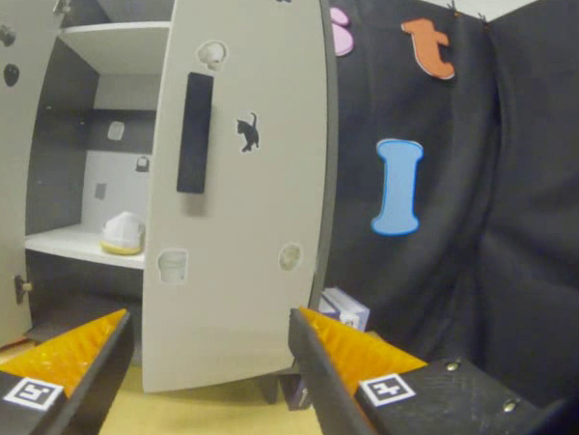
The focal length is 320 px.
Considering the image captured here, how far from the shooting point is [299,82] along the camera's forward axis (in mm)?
360

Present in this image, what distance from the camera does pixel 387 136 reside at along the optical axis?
80.0 centimetres

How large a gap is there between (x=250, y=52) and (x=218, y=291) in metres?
0.317

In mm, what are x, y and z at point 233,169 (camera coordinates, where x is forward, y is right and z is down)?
(322, -60, -58)

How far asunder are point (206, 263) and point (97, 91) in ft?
1.990

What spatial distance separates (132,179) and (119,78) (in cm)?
29.6

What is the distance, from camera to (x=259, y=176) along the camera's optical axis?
0.342 metres

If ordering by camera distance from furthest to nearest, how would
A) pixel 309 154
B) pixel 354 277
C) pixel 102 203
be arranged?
pixel 354 277
pixel 102 203
pixel 309 154

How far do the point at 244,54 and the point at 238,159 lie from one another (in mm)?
145

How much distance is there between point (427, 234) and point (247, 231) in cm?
69.6

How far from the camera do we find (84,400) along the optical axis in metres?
0.064

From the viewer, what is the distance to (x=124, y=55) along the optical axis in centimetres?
49.6

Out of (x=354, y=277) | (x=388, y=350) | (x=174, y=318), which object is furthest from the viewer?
(x=354, y=277)

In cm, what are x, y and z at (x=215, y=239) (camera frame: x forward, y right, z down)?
(32.0, -7.7, 2.7)

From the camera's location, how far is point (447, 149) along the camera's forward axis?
2.779 feet

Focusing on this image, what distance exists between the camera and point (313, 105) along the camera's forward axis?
375 mm

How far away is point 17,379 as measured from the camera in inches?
2.12

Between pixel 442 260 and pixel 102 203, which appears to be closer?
pixel 102 203

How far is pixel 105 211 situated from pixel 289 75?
586mm

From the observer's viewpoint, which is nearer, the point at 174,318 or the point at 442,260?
the point at 174,318

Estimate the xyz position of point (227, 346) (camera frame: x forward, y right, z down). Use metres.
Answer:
(0.349, -0.067, 0.183)

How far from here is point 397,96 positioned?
79.6 cm

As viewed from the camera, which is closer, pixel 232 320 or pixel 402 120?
pixel 232 320
